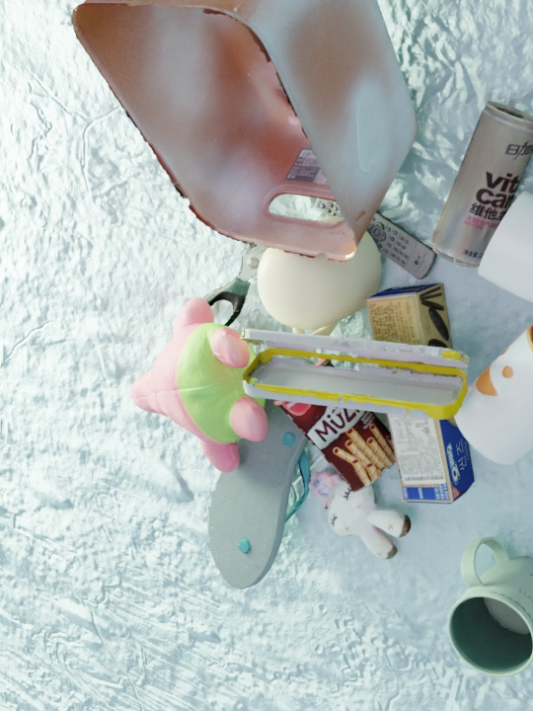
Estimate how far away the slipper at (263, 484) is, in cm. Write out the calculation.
Edges: (275, 404), (228, 583)
True size across the line of sight ≈ 20.3 cm
Size in the image = √((275 − 228)² + (583 − 404)²) = 185 px
Focal length ≈ 910 px
Distance from the camera = focal length × true size / size in the image = 910 × 20.3 / 185 = 99.9 cm
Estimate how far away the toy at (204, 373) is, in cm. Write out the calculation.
Edges: (163, 348), (267, 432)
True size across the line of sight ≈ 14.2 cm
Size in the image = √((267 − 163)² + (432 − 348)²) = 134 px
Distance from the camera = focal length × true size / size in the image = 910 × 14.2 / 134 = 96.4 cm
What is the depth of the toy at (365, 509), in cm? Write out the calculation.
Edges: (311, 477), (407, 533)
True size across the line of sight ≈ 11.7 cm
Size in the image = √((407 − 311)² + (533 − 477)²) = 111 px
Distance from the camera = focal length × true size / size in the image = 910 × 11.7 / 111 = 95.9 cm
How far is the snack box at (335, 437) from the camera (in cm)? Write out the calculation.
Edges: (281, 401), (357, 489)
True size across the line of sight ≈ 11.6 cm
Size in the image = √((357 − 281)² + (489 − 401)²) = 116 px
Distance from the camera = focal length × true size / size in the image = 910 × 11.6 / 116 = 91.0 cm
